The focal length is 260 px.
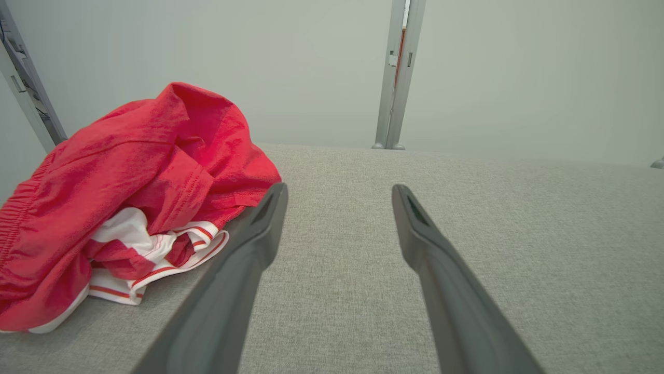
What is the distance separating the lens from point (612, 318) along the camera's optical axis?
19.6cm

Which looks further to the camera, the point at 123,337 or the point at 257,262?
the point at 123,337

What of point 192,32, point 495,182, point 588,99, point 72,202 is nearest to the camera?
point 72,202

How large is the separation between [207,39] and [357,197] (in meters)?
0.606

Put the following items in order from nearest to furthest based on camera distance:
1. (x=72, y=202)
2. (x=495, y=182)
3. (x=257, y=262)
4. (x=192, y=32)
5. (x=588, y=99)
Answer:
1. (x=257, y=262)
2. (x=72, y=202)
3. (x=495, y=182)
4. (x=192, y=32)
5. (x=588, y=99)

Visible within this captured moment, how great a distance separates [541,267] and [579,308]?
4.2 cm

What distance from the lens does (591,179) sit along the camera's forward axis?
39.4cm

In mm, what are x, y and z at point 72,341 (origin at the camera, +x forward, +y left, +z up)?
(172, 195, -123)

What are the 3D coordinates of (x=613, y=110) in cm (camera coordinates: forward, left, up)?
(73.2, -85.0, 20.1)

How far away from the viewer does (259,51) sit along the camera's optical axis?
0.653 meters

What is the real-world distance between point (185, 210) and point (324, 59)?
577 mm

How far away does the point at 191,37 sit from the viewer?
63.2 centimetres

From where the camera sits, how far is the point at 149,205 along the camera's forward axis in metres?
0.207

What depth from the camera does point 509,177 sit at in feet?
1.252

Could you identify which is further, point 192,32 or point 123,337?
point 192,32

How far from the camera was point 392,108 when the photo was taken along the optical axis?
2.421ft

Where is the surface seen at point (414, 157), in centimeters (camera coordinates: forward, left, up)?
(43.9, -14.0, 3.4)

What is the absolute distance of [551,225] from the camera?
0.286 metres

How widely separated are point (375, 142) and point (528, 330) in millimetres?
647

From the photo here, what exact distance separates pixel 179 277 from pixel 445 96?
744 mm

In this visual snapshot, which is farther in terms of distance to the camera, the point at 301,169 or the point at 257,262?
the point at 301,169

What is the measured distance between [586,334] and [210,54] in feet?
2.726

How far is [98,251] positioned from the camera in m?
0.187
